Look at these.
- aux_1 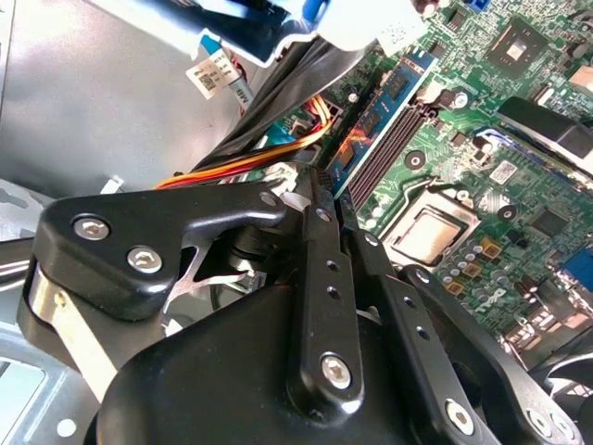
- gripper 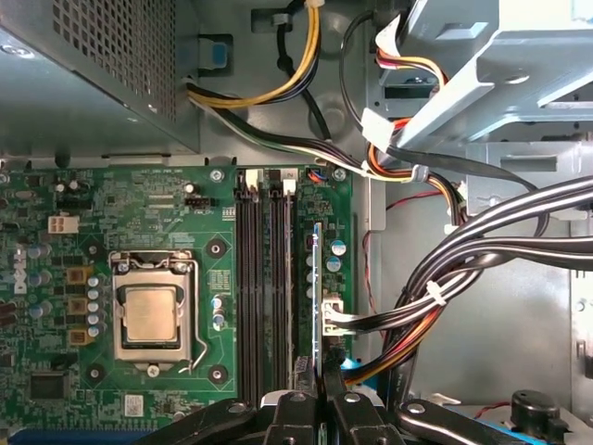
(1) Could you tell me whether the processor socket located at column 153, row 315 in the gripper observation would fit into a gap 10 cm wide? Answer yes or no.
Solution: Yes.
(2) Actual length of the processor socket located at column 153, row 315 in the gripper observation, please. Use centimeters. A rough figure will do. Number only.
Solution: 7
